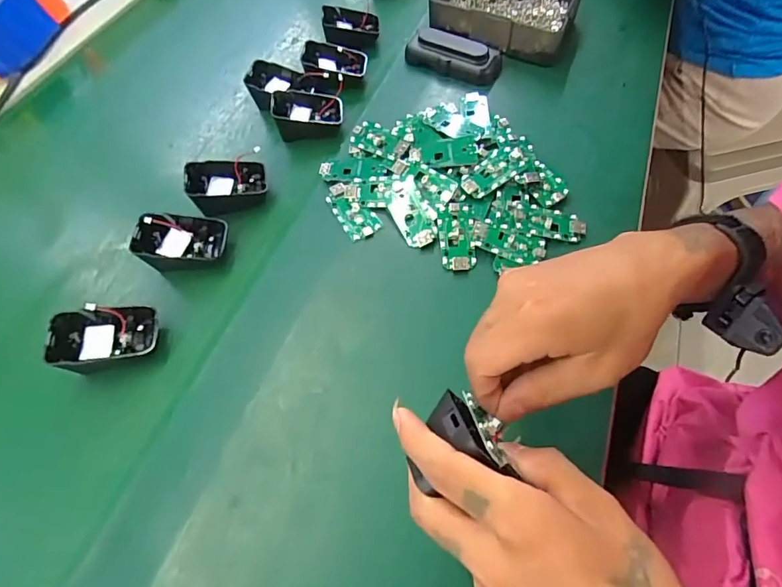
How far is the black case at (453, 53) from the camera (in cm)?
54.2
